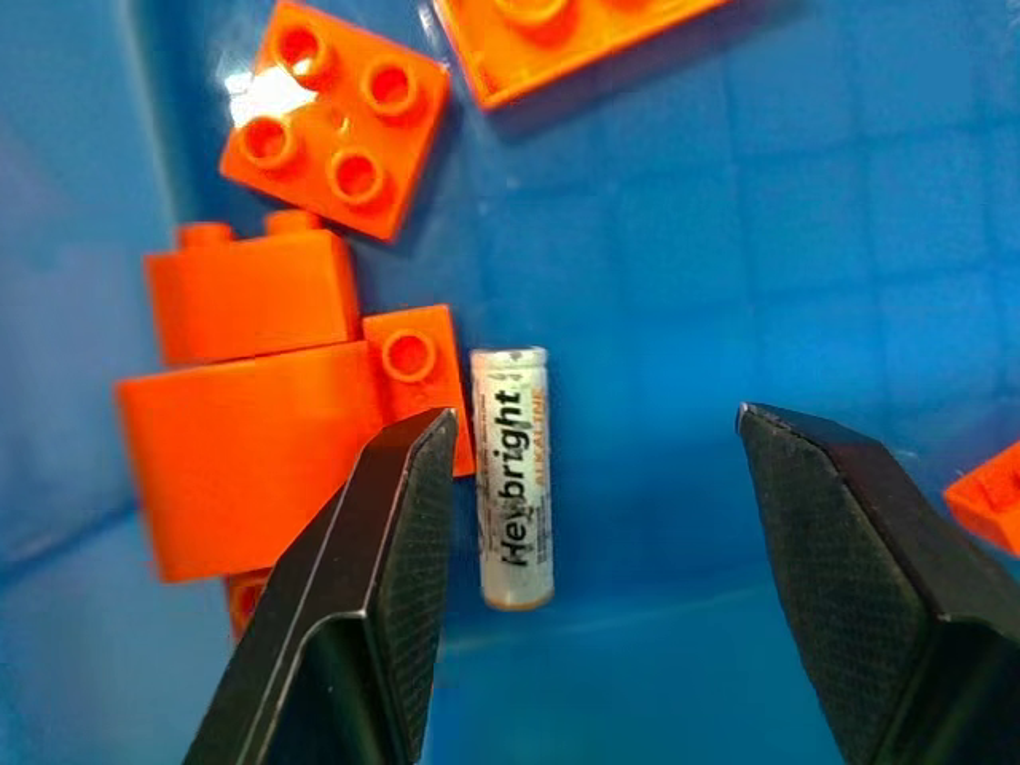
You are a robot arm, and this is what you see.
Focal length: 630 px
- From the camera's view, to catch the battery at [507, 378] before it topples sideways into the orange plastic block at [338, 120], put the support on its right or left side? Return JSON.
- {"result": "left"}
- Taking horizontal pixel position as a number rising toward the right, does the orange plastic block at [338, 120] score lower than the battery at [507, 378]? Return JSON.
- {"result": "yes"}
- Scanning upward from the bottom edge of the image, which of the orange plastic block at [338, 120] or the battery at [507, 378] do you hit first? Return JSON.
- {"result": "the battery"}
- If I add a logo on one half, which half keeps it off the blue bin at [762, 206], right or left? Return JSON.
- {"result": "left"}
